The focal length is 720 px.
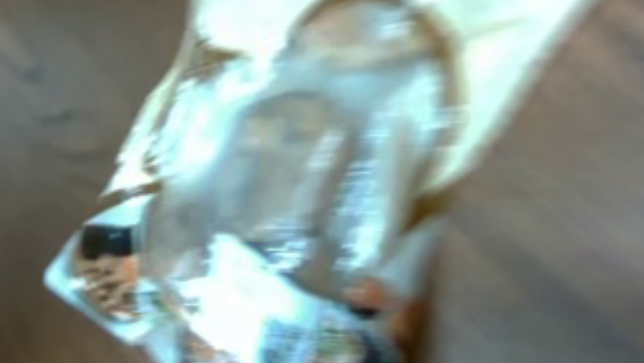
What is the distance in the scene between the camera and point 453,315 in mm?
228

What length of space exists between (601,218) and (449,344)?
0.060 metres

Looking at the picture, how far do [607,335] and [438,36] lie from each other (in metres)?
0.094

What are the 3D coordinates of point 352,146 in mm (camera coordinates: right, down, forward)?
(9, -11, 223)

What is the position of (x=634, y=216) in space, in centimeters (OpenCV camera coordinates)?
(8.3, 0.9, 20.0)

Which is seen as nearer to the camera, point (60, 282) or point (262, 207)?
point (262, 207)

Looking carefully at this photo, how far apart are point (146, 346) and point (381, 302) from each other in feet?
0.424

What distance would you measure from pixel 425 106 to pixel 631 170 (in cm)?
5.8

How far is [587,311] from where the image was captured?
8.12 inches

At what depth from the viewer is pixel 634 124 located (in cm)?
19.9

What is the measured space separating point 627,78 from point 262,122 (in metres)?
0.111

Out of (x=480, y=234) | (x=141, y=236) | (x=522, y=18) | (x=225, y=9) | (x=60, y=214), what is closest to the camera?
(x=522, y=18)

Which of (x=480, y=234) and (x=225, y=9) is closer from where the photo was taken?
(x=480, y=234)

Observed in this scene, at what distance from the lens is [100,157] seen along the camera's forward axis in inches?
12.73

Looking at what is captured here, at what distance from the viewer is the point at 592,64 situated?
20.5cm

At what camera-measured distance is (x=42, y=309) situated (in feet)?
1.141

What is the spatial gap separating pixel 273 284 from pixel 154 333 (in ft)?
0.221

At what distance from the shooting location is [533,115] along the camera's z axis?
0.214 m

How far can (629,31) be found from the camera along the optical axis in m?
0.200

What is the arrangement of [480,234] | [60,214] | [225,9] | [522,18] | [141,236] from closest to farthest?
1. [522,18]
2. [480,234]
3. [225,9]
4. [141,236]
5. [60,214]

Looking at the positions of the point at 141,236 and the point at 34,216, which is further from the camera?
the point at 34,216

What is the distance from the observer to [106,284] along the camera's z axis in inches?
11.02

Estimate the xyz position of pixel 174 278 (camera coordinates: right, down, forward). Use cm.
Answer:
(-5.3, 3.5, 25.5)
